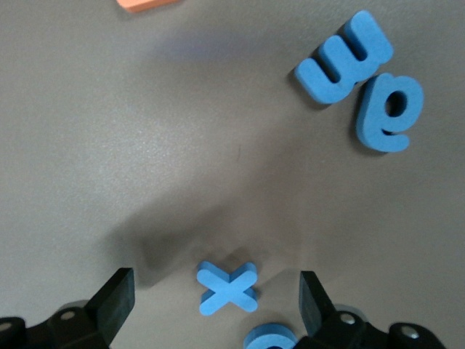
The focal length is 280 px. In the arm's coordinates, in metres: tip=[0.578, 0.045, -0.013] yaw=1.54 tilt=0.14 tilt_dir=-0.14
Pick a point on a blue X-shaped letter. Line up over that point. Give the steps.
Blue X-shaped letter: at (231, 287)
Where the gripper would land: (217, 284)
Gap right in the image ~ 0.009 m
Gap up in the image ~ 0.007 m
Image right, in the arm's axes = (cos(yaw), sin(yaw)) = (cos(1.54), sin(1.54)) = (0.031, 1.000)
Image up, in the arm's axes = (-sin(yaw), cos(yaw)) = (-1.000, 0.031)
Move = gap right * image right + gap up * image up = 0.009 * (0.031, 1.000) + 0.007 * (-1.000, 0.031) = (-0.007, 0.009) m
Goal = tip + move = (0.578, 0.045) + (-0.007, 0.009) = (0.571, 0.054) m
Distance to move = sqrt((-0.007)**2 + 0.009**2) = 0.011 m
Lined up already (within 0.02 m)? 0.011 < 0.02, so yes
